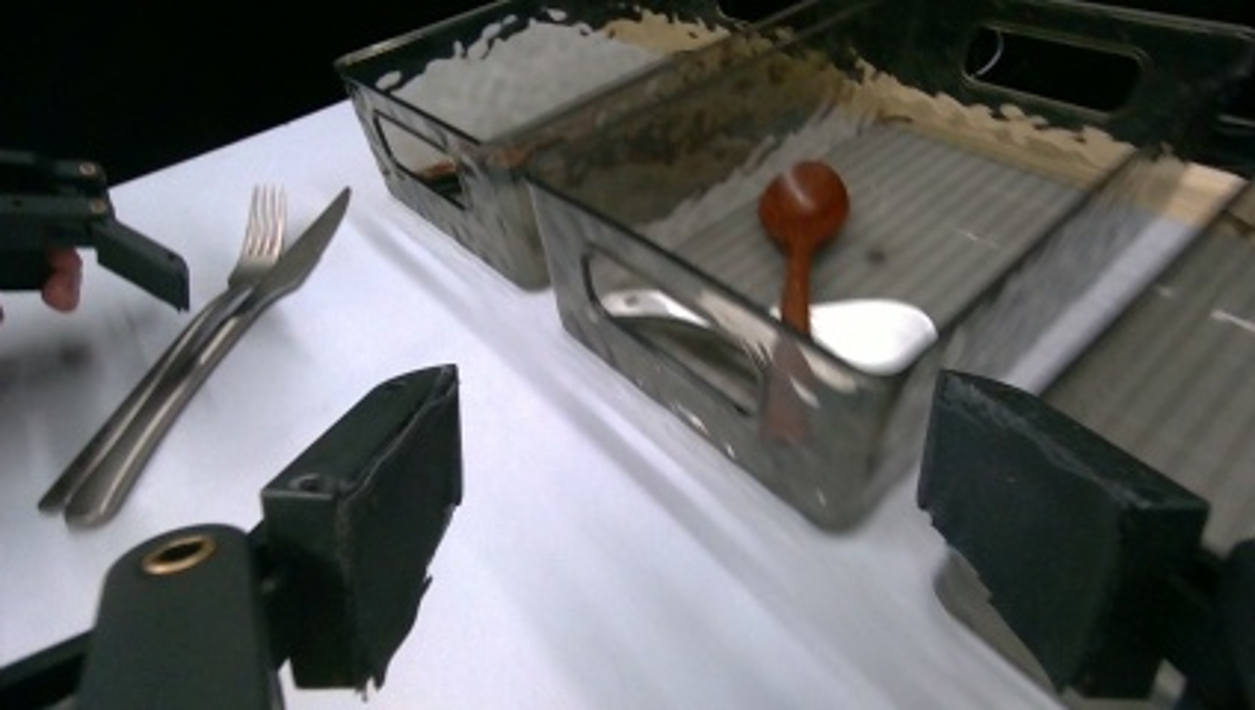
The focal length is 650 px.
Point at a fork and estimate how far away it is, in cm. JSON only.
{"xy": [267, 208], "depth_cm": 35.1}
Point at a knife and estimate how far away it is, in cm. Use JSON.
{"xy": [93, 504], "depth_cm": 23.8}
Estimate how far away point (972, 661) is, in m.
0.170
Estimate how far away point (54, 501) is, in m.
0.243
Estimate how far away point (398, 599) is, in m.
0.074
